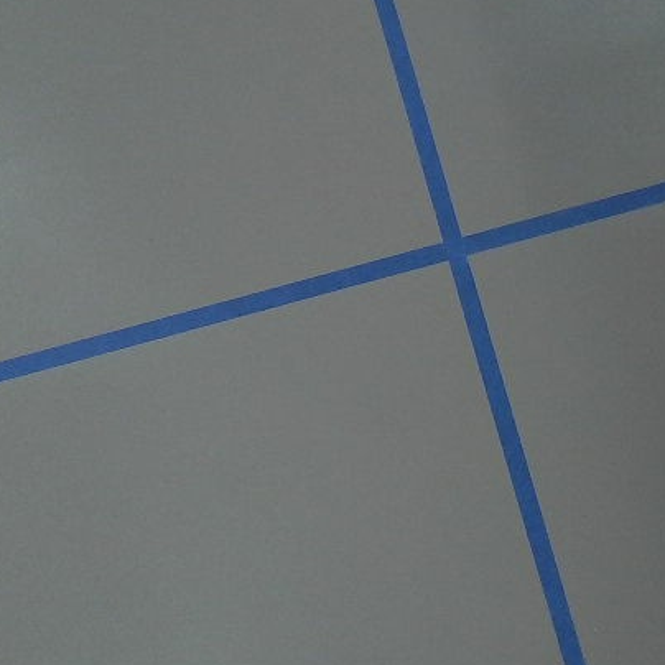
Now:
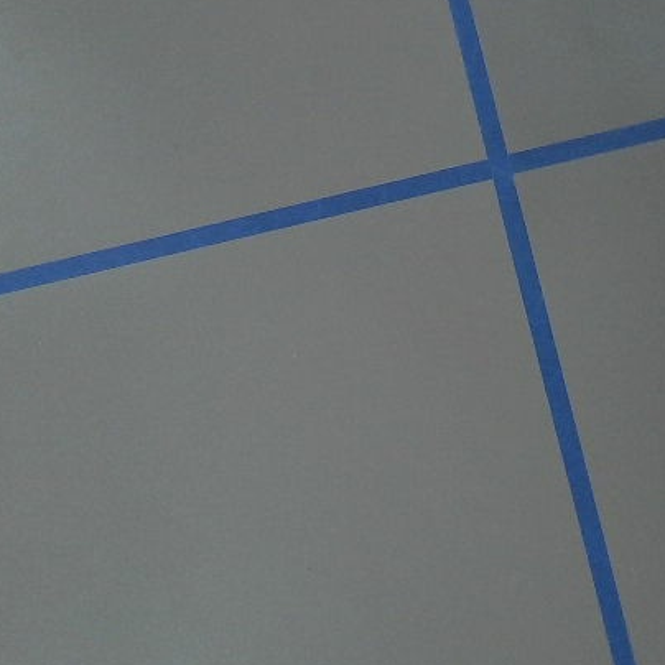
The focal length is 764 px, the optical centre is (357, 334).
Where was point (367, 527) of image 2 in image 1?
[343, 594]
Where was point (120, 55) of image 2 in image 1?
[98, 156]
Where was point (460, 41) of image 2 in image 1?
[414, 134]
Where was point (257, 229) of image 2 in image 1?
[230, 315]
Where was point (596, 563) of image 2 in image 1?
[560, 620]
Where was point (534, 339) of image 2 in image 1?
[493, 410]
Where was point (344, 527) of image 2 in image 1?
[321, 595]
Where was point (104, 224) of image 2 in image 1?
[86, 315]
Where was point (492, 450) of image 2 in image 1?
[458, 516]
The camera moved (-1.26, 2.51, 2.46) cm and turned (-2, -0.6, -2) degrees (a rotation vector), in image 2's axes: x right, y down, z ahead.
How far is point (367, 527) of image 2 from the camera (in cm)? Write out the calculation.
Same point in image 1: (343, 594)
Lens distortion: small
Without the rotation = (343, 594) rotated by (2, 0.6, 2) degrees = (343, 564)
Shift in y = 564 − 527 = 37 px
Pixels from centre = 564 − 334 = 230 px
Depth = (focal length × move down − pixels from centre × move ahead) ÷ shift = (764 × 2.51 − 230 × 2.46) ÷ 37 = (1917.64 − 565.8) ÷ 37 = 1351.84 ÷ 37 = 36.5 cm
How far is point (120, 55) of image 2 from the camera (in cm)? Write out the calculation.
Same point in image 1: (98, 156)
Lens distortion: small
Without the rotation = (98, 156) rotated by (2, 0.6, 2) degrees = (111, 119)
Shift in y = 119 − 55 = 64 px
Pixels from centre = 119 − 334 = -215 px
Depth = (focal length × move down − pixels from centre × move ahead) ÷ shift = (764 × 2.51 − (-215) × 2.46) ÷ 64 = (1917.64 − (-528.9)) ÷ 64 = 2446.54 ÷ 64 = 38.2 cm
